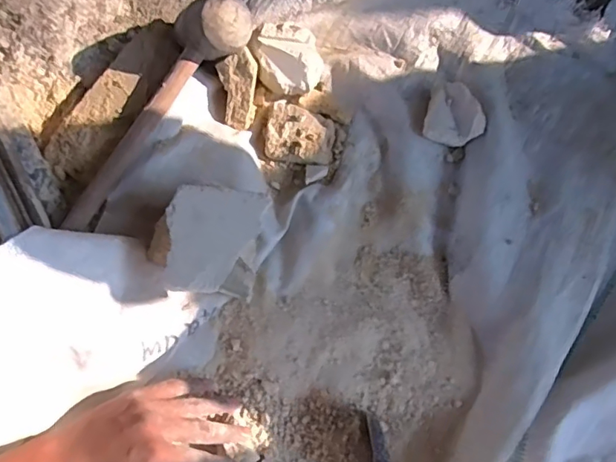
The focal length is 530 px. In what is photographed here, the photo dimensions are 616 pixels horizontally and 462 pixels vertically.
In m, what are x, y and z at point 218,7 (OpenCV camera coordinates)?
(-0.087, -0.216, 0.513)

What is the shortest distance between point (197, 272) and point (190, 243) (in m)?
0.027

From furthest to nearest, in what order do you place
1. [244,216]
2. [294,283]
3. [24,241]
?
[294,283]
[244,216]
[24,241]

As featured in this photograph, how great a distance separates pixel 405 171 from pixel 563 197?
16.3 centimetres

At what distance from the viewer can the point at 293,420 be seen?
1.707ft

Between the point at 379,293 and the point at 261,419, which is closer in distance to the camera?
the point at 261,419

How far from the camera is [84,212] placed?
0.510 meters

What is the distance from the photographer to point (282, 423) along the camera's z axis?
1.698 feet

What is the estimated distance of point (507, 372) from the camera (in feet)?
1.703

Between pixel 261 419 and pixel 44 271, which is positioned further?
pixel 261 419

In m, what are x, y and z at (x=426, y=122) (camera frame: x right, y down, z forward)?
(0.127, -0.116, 0.590)

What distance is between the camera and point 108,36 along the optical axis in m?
0.594

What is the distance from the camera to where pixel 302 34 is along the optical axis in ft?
1.911

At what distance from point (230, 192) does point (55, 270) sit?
6.66 inches

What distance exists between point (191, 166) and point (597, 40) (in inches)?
19.05

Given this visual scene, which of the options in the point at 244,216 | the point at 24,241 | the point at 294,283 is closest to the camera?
the point at 24,241

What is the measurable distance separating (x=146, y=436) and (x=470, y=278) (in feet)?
1.143

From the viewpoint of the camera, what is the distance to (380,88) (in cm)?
61.0

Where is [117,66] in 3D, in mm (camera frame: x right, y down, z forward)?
(-206, -177, 565)

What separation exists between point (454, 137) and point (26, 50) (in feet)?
1.583

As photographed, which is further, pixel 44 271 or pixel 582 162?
pixel 582 162

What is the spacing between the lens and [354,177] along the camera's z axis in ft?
1.896

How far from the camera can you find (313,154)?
568 millimetres
